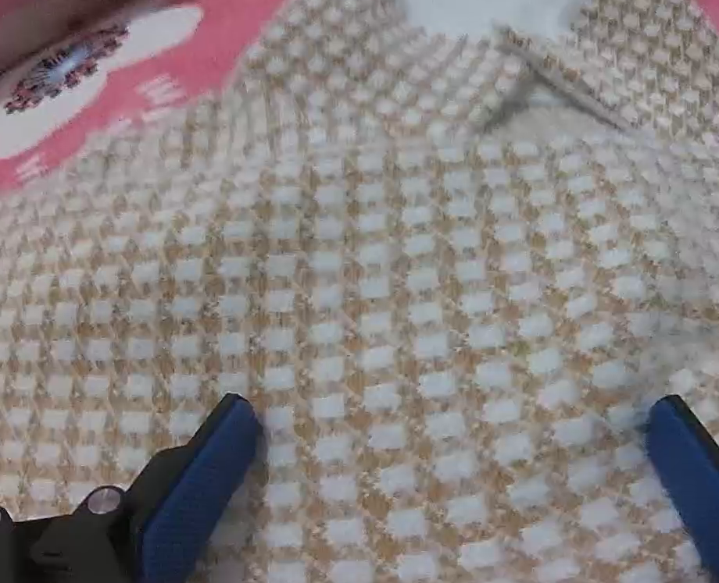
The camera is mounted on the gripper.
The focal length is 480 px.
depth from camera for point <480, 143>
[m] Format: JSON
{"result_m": 0.154}

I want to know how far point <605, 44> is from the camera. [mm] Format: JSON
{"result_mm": 198}

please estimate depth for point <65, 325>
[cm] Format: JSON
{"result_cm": 12.5}

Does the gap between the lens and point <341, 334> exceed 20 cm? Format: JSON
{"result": false}

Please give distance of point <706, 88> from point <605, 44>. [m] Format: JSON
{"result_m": 0.059}

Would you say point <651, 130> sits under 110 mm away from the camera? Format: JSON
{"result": false}

